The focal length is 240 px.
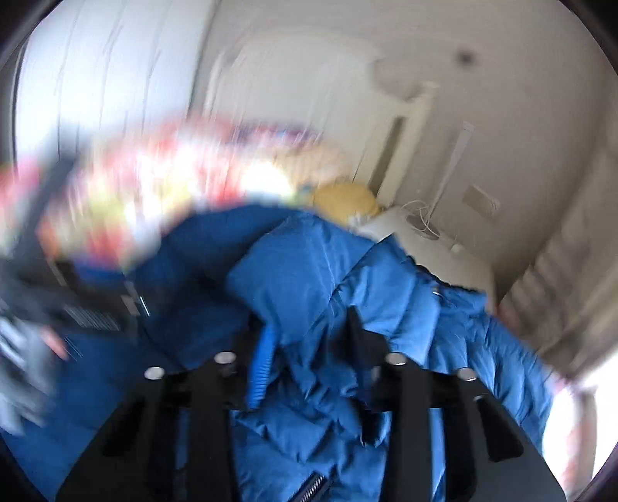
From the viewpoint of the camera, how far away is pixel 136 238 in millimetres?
233

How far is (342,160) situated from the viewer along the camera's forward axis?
0.969 m

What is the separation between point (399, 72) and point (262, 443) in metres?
1.136

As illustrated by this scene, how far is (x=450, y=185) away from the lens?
0.807 metres

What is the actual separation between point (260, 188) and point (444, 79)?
0.866 m

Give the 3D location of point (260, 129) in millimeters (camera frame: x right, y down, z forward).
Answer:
(-195, -487, 825)

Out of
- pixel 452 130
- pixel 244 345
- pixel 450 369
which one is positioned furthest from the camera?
pixel 452 130

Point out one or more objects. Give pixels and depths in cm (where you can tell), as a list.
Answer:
- white nightstand (425, 247): 72.6 cm
- jacket (309, 263)

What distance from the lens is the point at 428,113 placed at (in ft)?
2.418

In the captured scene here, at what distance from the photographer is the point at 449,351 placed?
0.175 m

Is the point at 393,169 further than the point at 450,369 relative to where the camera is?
Yes

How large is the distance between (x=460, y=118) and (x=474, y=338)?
34.28 inches

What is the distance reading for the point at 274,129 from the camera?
829 mm

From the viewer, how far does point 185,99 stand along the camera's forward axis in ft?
5.080

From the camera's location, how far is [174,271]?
0.537 feet

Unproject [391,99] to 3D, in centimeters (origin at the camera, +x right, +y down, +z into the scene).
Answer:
(32.5, -63.0, 78.1)

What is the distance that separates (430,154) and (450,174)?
0.368ft

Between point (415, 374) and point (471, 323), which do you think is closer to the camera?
point (415, 374)
